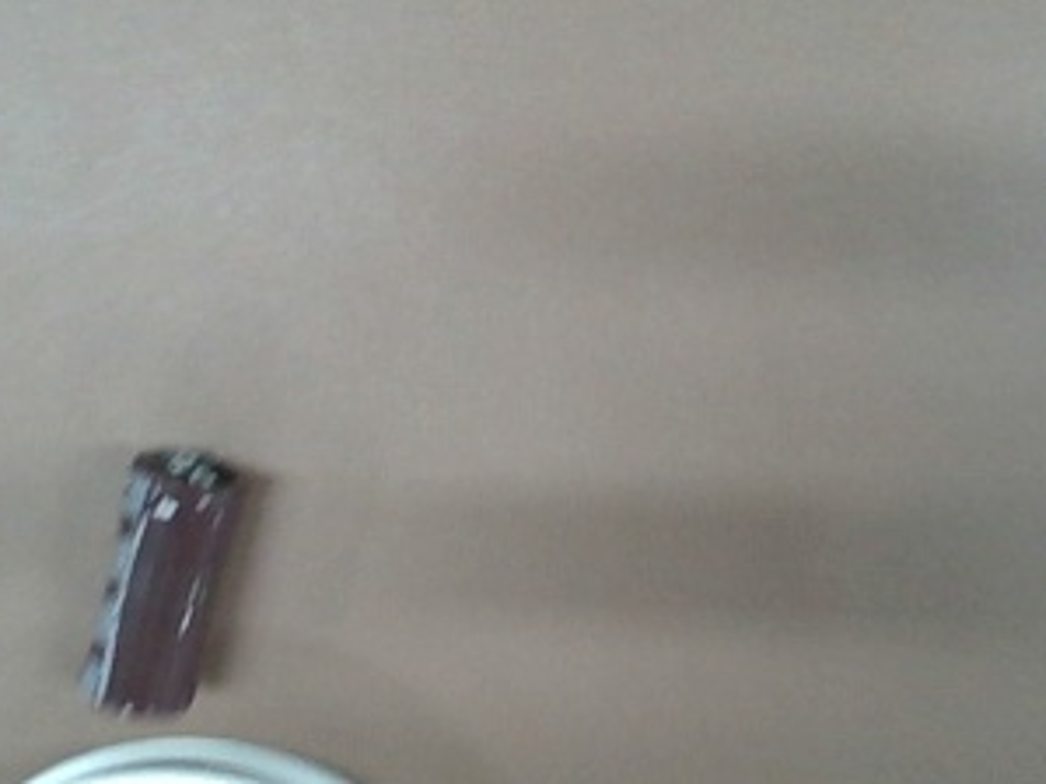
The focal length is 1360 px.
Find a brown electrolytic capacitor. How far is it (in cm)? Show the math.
Pixel: (180, 509)
Opposite edges: (134, 712), (194, 453)
Apparent span = sqrt((194 - 134)**2 + (712 - 453)**2) = 266 px
Physical span ~ 6.7 cm
Distance from the camera = focal length * physical span / apparent span = 1360 * 6.7 / 266 = 34.3 cm
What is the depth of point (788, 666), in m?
0.359
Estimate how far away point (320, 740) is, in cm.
36.4
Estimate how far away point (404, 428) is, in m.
0.349
